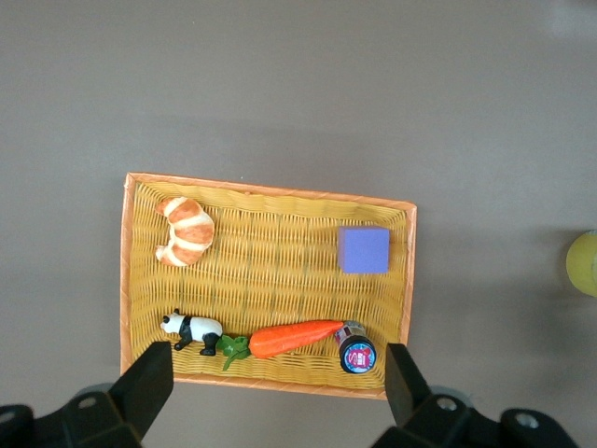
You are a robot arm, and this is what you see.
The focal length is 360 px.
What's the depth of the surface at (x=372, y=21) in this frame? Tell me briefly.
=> Depth: 53.1 cm.
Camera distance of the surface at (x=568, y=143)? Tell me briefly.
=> About 55.7 cm from the camera.
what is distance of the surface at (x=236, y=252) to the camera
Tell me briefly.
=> I'd estimate 54.4 cm.
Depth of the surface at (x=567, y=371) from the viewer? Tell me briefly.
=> The camera is 58.8 cm from the surface at (x=567, y=371).
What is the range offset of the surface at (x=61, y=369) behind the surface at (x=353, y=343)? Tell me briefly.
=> Close to 7.7 cm.
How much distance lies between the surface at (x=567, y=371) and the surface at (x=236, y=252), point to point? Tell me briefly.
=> The distance is about 57.1 cm.
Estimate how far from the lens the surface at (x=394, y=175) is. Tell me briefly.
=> About 55.1 cm from the camera.
